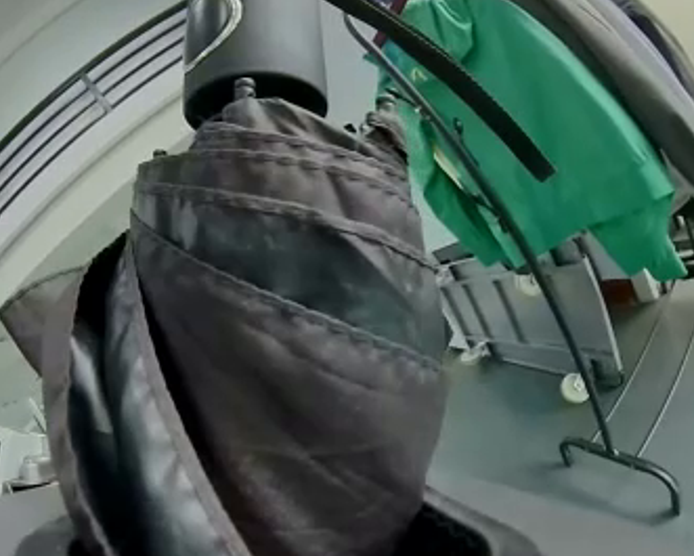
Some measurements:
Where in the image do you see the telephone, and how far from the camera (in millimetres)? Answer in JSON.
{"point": null, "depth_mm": null}
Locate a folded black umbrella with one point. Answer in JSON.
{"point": [263, 412]}
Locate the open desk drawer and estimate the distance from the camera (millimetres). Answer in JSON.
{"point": null, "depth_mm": null}
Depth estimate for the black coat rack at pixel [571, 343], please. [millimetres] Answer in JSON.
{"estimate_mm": 711}
